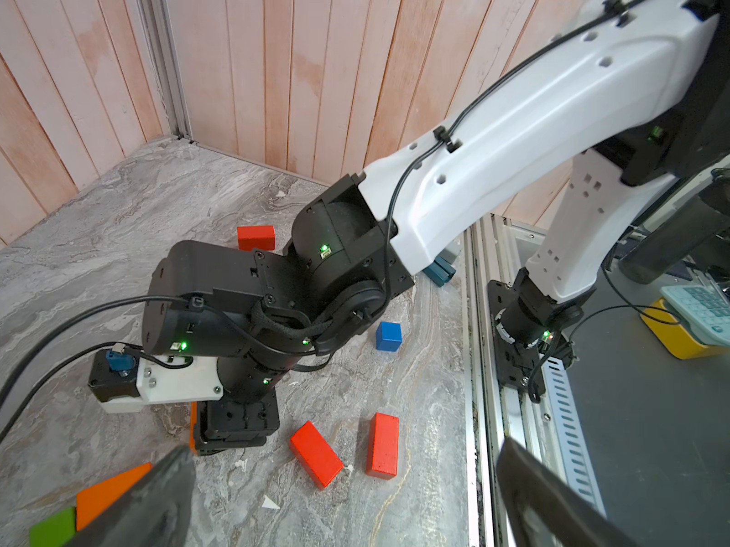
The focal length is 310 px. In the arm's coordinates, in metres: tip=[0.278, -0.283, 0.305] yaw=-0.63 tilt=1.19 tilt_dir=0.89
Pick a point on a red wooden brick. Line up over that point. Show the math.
Red wooden brick: at (321, 462)
Where the gripper would land: (305, 530)
Gap right in the picture ≈ 0.011 m
Gap up in the picture ≈ 0.053 m
Picture right, in the arm's axes = (cos(yaw), sin(yaw)) = (cos(-0.63), sin(-0.63)) = (0.808, -0.589)
Picture up, in the arm's axes = (-sin(yaw), cos(yaw)) = (0.589, 0.808)
Move = gap right × picture right + gap up × picture up = 0.011 × (0.808, -0.589) + 0.053 × (0.589, 0.808) = (0.040, 0.036) m
Goal = tip + move = (0.278, -0.283) + (0.040, 0.036) = (0.318, -0.247) m
Distance to move = √(0.040² + 0.036²) = 0.054 m
Already lined up (within 0.02 m)? 0.054 ≥ 0.02, so no
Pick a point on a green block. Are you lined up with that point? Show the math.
Green block: at (62, 523)
Where the gripper would land: (305, 530)
Gap right in the picture ≈ -0.210 m
Gap up in the picture ≈ 0.000 m
Picture right, in the arm's axes = (cos(yaw), sin(yaw)) = (cos(-0.63), sin(-0.63)) = (0.808, -0.589)
Picture up, in the arm's axes = (-sin(yaw), cos(yaw)) = (0.589, 0.808)
Move = gap right × picture right + gap up × picture up = -0.210 × (0.808, -0.589) + 0.000 × (0.589, 0.808) = (-0.170, 0.124) m
Goal = tip + move = (0.278, -0.283) + (-0.170, 0.124) = (0.108, -0.159) m
Distance to move = √((-0.170)² + 0.124²) = 0.210 m
Lined up (within 0.02 m)? 0.210 ≥ 0.02, so no
